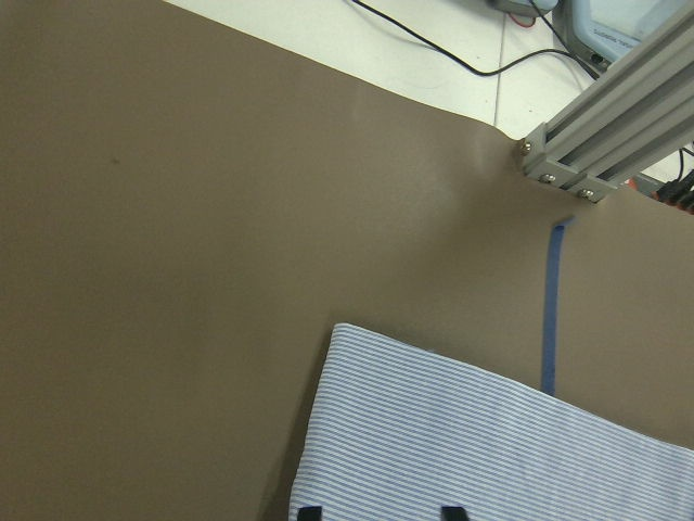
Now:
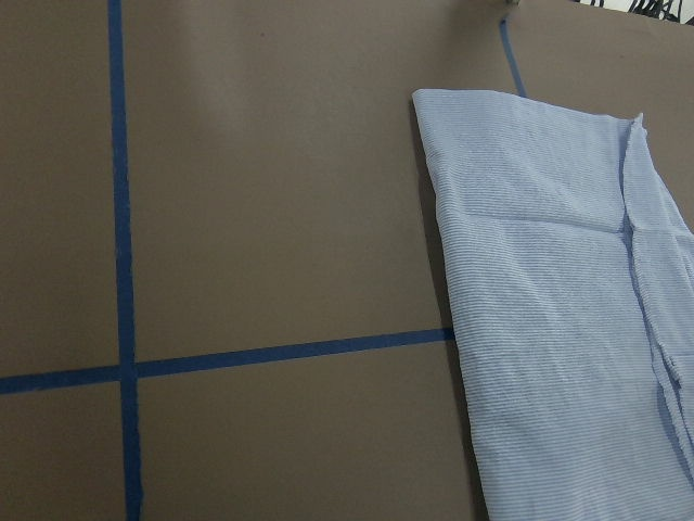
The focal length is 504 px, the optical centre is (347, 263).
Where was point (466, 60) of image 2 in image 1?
[467, 281]
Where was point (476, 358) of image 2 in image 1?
out of view
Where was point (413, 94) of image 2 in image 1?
[334, 329]
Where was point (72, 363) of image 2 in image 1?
out of view
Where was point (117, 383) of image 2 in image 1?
out of view
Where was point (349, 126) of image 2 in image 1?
[181, 362]
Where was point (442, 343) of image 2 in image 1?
out of view
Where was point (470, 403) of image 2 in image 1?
out of view
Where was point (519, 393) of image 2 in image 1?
out of view
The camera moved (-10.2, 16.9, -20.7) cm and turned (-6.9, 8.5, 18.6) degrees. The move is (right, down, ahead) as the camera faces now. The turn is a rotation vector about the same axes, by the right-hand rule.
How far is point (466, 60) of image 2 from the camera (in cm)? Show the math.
Match in image 1: (467, 281)
Lens distortion: small
Without the rotation = (467, 281) rotated by (6.9, -8.5, -18.6) degrees = (382, 195)
Disparity in y = 195 - 60 = 135 px
Pixels from centre = 195 - 263 = -68 px
Depth = (focal length * move down - pixels from centre * move ahead) / disparity = (504 * 16.9 - (-68) * (-20.7)) / 135 = (8517.6 - 1407.6) / 135 = 7110 / 135 = 52.7 cm
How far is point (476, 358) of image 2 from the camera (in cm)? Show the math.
Match in image 1: out of view, so can't triangulate
Depth by eye: about 40.0 cm
